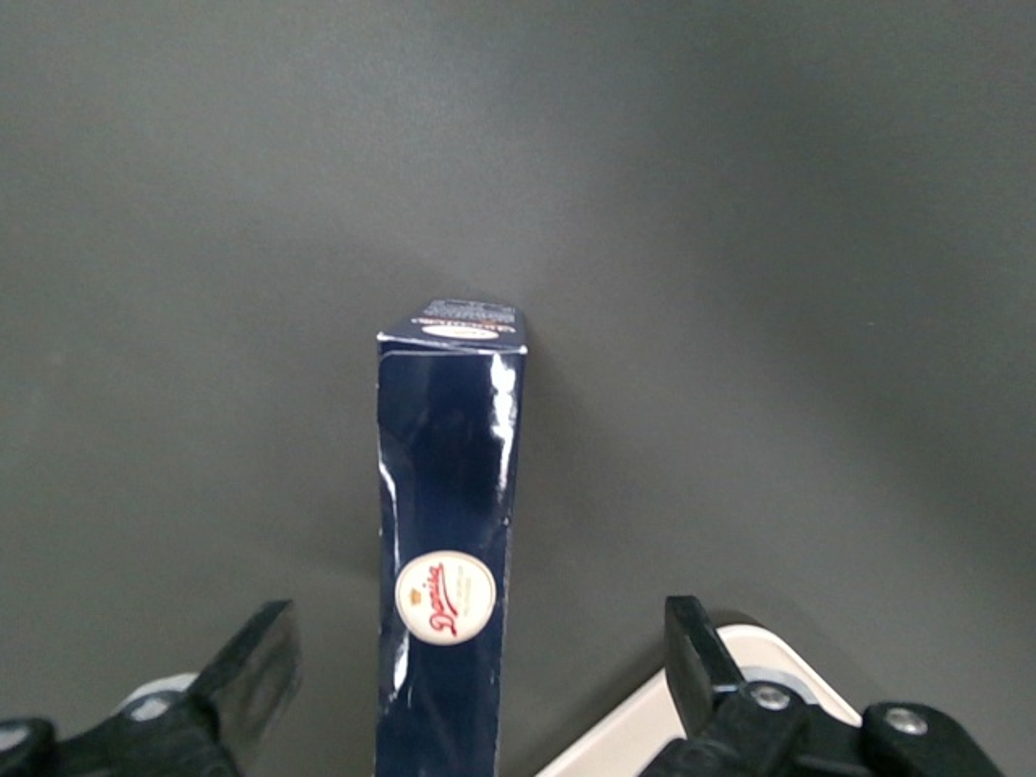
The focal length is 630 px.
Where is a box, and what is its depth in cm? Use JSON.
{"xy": [454, 518], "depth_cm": 16.8}
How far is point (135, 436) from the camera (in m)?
0.307
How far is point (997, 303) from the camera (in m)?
0.308
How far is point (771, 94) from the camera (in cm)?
28.4
